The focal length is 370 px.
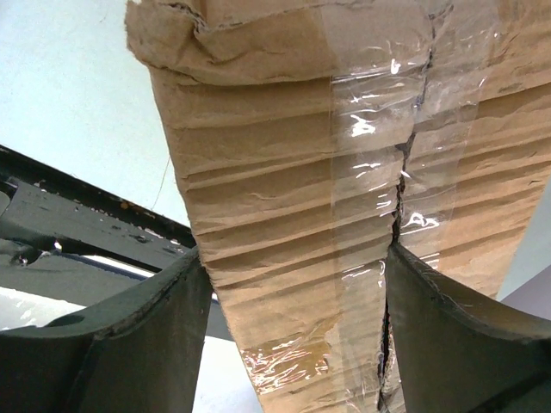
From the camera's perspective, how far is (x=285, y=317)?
5.52 inches

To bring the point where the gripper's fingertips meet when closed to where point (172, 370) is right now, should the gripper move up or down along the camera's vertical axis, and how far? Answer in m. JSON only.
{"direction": "down", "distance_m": 0.024}

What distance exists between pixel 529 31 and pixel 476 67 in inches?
0.66

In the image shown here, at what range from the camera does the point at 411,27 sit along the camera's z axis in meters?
0.09

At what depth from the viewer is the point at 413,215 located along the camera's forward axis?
0.410 ft

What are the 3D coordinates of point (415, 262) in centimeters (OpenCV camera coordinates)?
(4.5, 1.8, 11.6)

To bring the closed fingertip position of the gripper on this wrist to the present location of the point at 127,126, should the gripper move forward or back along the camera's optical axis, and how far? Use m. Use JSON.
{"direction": "forward", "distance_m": 0.147}

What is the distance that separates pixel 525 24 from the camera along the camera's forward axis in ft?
0.31

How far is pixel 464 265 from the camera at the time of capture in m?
0.15

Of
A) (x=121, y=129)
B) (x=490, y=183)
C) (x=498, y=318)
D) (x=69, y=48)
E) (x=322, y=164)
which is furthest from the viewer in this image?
(x=121, y=129)

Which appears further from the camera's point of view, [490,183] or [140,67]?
[140,67]

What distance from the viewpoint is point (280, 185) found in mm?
105

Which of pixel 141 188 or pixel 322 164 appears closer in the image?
pixel 322 164

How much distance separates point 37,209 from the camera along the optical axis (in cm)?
31.8

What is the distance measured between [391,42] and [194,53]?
4.7 cm

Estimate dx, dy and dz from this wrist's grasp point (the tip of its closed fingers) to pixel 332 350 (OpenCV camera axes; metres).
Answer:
(0.015, 0.046, 0.012)

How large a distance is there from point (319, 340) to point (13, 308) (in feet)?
1.16

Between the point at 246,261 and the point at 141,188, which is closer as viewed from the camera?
the point at 246,261

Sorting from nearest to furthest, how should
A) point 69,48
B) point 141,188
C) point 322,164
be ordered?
point 322,164
point 69,48
point 141,188

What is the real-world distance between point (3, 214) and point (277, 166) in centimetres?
30.0

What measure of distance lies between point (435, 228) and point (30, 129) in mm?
285

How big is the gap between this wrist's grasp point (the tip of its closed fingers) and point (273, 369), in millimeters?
55

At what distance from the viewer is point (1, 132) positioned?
27.7 cm

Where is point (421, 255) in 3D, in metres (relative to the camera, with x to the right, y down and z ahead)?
(0.056, 0.019, 0.138)

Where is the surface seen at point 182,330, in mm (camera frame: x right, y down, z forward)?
(-26, 35, 105)

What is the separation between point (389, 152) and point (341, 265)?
0.04 meters

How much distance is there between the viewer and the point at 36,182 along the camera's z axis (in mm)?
307
